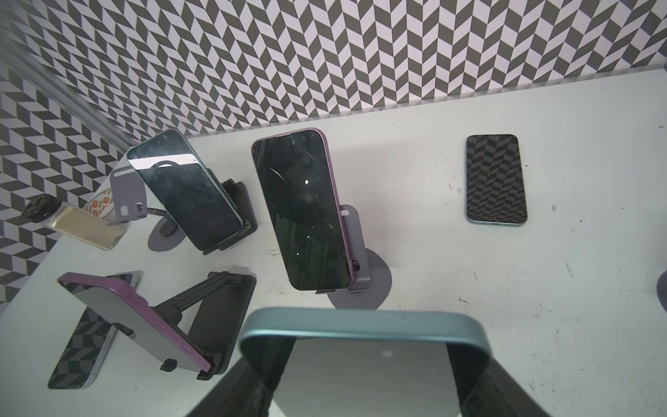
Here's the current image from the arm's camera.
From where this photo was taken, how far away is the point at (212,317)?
0.313 meters.
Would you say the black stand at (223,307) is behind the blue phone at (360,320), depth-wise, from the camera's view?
Yes.
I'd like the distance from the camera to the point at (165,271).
0.374 meters.
